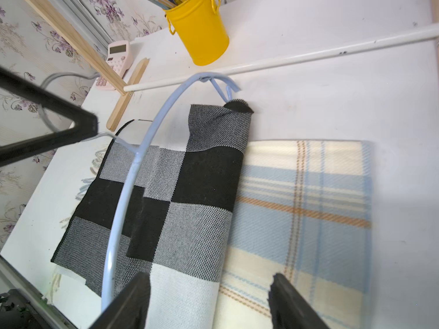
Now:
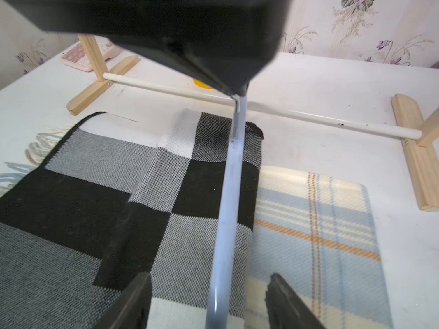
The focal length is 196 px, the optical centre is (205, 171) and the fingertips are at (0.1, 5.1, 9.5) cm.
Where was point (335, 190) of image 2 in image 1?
[327, 155]
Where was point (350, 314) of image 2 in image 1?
[321, 279]
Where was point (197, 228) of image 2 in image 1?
[185, 213]
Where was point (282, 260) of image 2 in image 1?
[262, 233]
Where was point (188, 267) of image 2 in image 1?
[177, 243]
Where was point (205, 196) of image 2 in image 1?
[193, 185]
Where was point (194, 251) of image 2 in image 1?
[182, 230]
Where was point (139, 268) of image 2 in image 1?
[151, 244]
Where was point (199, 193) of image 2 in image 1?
[189, 183]
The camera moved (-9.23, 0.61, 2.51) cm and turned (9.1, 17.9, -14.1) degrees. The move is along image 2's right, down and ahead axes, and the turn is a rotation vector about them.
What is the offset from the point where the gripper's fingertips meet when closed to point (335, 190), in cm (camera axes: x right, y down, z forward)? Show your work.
Same point in image 1: (327, 155)
Lens distortion: small
Corrected for the turn = (327, 155) rotated by (-9.1, -17.9, 14.1) degrees = (252, 206)
Shift in x = 252 - 335 = -83 px
Pixels from centre = 252 - 205 = 47 px
Depth = (focal length * move right - pixels from centre * move ahead) / shift = (196 * (-9.23) - 47 * 2.51) / (-83) = (-1809.08 - 117.97) / (-83) = -1927.05 / (-83) = 23.2 cm
Right of the camera ~ 15.4 cm
Down from the camera ~ 2.1 cm
Offset = (right, down, depth) - fingertips = (15.4, 2.1, 23.2) - (0.1, 5.1, 9.5) = (15.3, -3.0, 13.7) cm
Between the fingers? no
